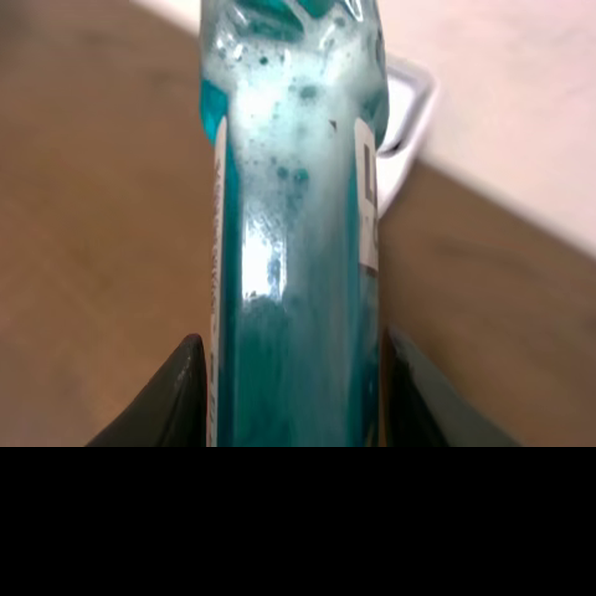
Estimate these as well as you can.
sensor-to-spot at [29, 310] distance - 22.7 cm.
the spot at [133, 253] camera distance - 26.8 cm.
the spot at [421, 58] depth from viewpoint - 34.3 cm.
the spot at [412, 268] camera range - 32.5 cm.
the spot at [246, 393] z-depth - 6.9 cm.
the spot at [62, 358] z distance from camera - 21.6 cm.
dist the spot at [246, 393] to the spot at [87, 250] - 23.2 cm.
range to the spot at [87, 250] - 26.1 cm.
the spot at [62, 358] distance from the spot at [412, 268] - 24.9 cm.
